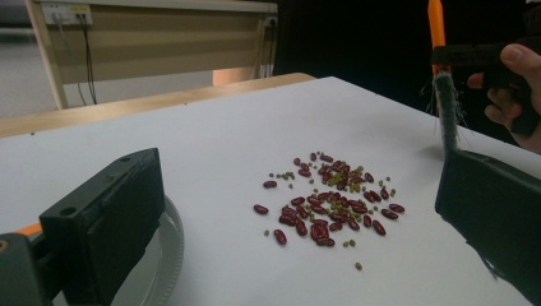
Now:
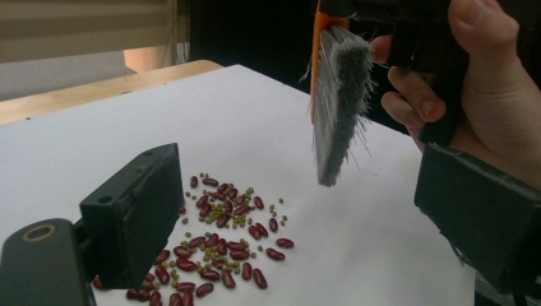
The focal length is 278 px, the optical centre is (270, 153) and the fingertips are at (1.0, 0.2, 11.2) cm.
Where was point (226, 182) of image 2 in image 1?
[339, 160]
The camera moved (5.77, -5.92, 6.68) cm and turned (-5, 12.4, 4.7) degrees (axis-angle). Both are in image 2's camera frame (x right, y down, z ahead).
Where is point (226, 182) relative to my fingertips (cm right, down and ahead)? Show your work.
In image 1: (339, 160)
Lens distortion: small
Corrected for the turn = (339, 160) rotated by (5, -12.4, -4.7) degrees = (277, 133)
Shift in x = 277 - 226 = 51 px
Pixels from centre = 277 - 270 = 7 px
Depth = (focal length × move right - pixels from centre × move ahead) / shift = (278 × 5.77 - 7 × 6.68) / 51 = (1604.06 - 46.76) / 51 = 1557.3 / 51 = 30.5 cm
Right of the camera = (x - centre x) × depth / focal length = (226 - 270) × 30.5 / 278 = -4.8 cm
Down from the camera = (y - centre y) × depth / focal length = (182 - 153) × 30.5 / 278 = 3.2 cm
Offset = (right, down, depth) - fingertips = (-4.8, 3.2, 30.5) - (1.0, 0.2, 11.2) = (-5.8, 3.0, 19.3) cm
Between the fingers? no
